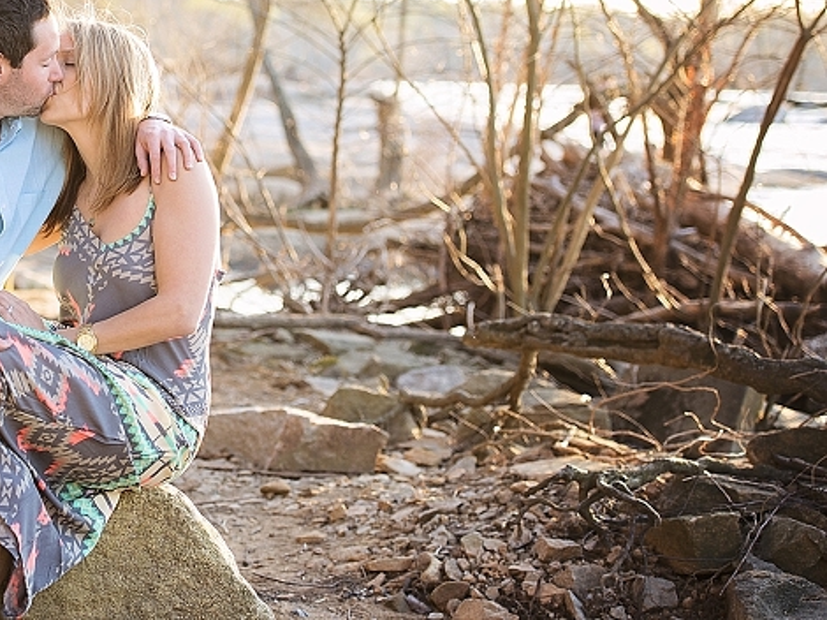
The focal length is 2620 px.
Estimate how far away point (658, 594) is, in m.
5.407
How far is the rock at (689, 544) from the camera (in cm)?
575.0
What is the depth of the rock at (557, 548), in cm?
585.0
